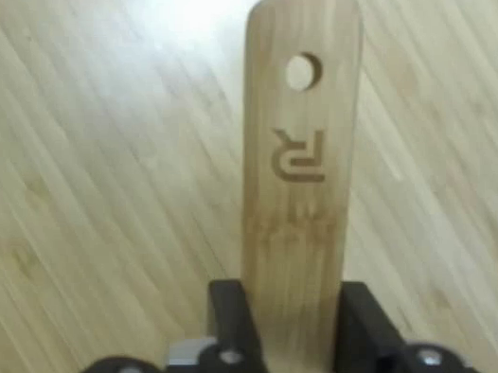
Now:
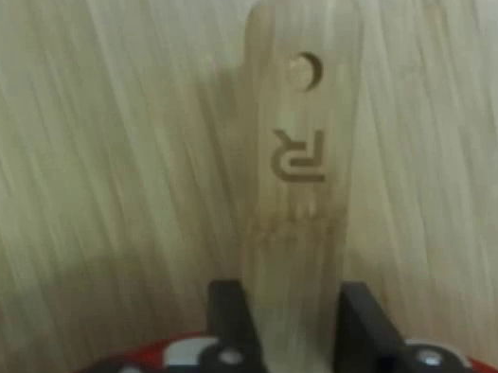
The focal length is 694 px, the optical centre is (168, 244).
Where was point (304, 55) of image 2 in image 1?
moved
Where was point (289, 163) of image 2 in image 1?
moved
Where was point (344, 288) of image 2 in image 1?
on the gripper
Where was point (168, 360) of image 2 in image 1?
on the gripper
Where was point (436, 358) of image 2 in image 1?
on the gripper
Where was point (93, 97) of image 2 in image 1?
out of view
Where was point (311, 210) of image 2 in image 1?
moved
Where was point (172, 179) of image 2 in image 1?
out of view
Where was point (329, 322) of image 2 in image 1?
on the gripper
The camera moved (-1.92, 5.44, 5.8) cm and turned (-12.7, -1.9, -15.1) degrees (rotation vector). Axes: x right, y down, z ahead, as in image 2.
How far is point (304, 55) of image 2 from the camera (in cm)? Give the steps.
Same point in image 1: it moved, so can't triangulate
Estimated depth ~ 14.2 cm
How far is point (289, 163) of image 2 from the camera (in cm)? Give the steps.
Same point in image 1: it moved, so can't triangulate
Estimated depth ~ 14.9 cm
